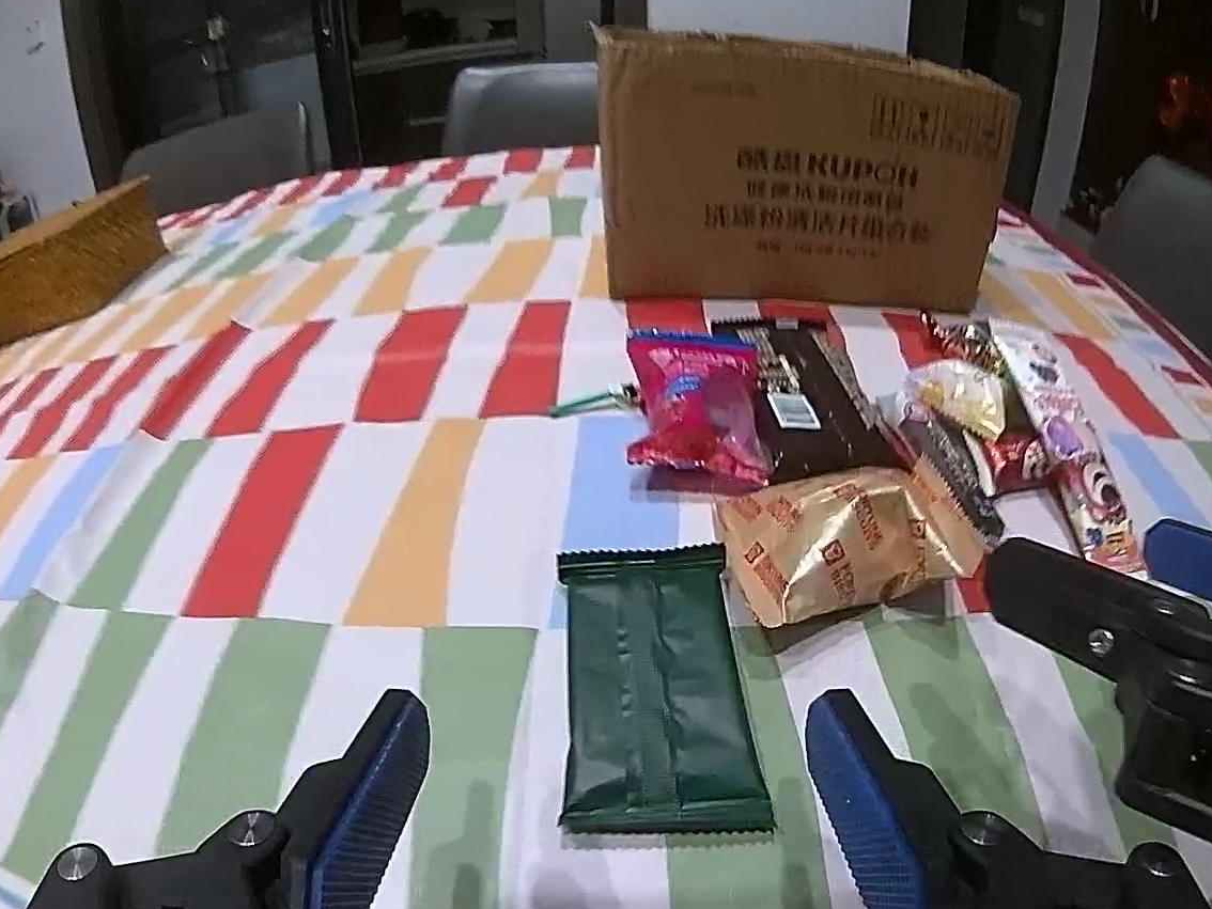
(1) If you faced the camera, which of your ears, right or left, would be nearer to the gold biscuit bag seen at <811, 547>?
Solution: Left.
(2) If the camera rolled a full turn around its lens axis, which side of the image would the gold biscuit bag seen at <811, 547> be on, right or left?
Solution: Right.
